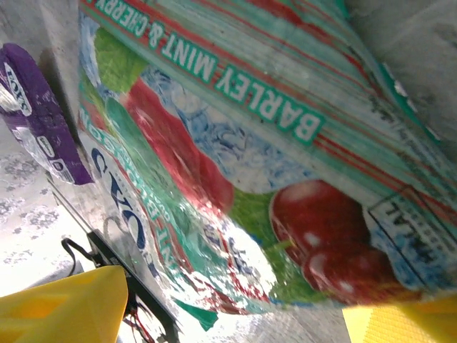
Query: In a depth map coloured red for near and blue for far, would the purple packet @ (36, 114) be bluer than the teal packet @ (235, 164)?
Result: Yes
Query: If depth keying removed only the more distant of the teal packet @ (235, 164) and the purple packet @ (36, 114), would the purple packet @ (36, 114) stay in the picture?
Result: No
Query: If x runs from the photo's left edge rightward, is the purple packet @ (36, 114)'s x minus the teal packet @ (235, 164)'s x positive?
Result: No
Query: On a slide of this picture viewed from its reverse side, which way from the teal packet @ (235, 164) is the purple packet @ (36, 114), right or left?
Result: Right
